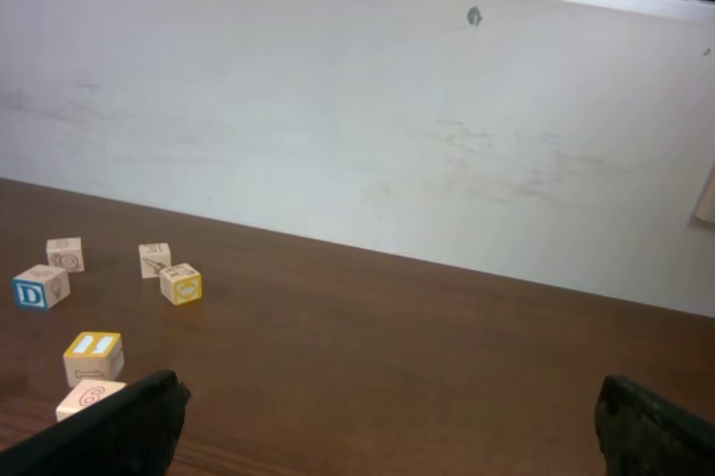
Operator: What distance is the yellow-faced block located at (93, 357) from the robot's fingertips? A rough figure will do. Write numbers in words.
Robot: Thirteen inches
